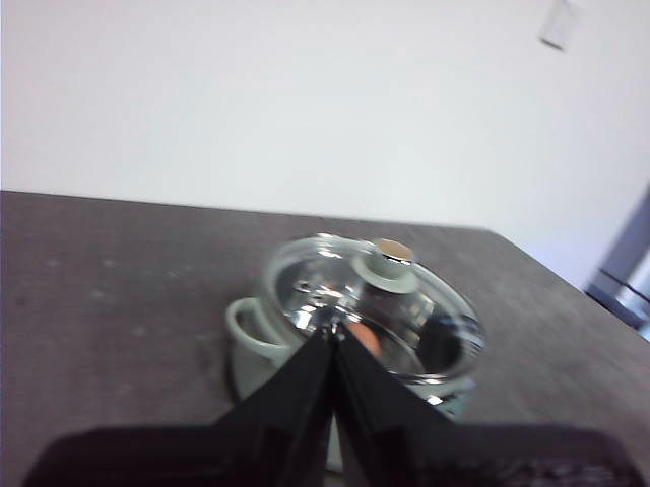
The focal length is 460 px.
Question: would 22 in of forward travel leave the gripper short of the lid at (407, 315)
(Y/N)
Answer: N.

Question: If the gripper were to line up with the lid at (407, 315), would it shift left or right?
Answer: Right.

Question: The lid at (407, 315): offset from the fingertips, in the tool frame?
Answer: Right: 3.4 in; down: 7.5 in; forward: 13.9 in.

